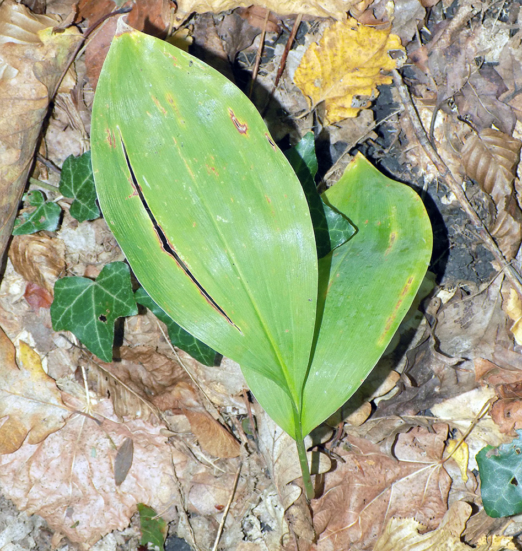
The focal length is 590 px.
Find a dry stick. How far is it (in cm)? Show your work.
Position in the image: (283, 60)
Endpoints: (263, 115), (301, 13)
Apparent span = sqrt((301 - 263)**2 + (115 - 13)**2) = 109 px
Actual span ~ 4.9 cm
Distance = focal length * actual span / apparent span = 590 * 4.9 / 109 = 26.5 cm
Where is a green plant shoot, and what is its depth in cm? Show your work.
Position in the image: (249, 235)
Endpoints: (104, 63), (369, 370)
Apparent span = sqrt((369 - 104)**2 + (370 - 63)**2) = 406 px
Actual span ~ 13.3 cm
Distance = focal length * actual span / apparent span = 590 * 13.3 / 406 = 19.3 cm
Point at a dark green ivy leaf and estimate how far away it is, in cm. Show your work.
Position in the image: (318, 210)
Endpoints: (299, 143), (336, 247)
Apparent span = sqrt((336 - 299)**2 + (247 - 143)**2) = 110 px
Actual span ~ 4.2 cm
Distance = focal length * actual span / apparent span = 590 * 4.2 / 110 = 22.5 cm
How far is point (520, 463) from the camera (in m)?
0.239
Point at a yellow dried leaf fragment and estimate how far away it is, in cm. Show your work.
Position in the image: (346, 68)
Endpoints: (309, 104), (389, 28)
Apparent span = sqrt((389 - 309)**2 + (104 - 28)**2) = 110 px
Actual span ~ 5.0 cm
Distance = focal length * actual span / apparent span = 590 * 5.0 / 110 = 26.8 cm
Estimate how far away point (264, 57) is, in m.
0.267
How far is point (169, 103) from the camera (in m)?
0.186
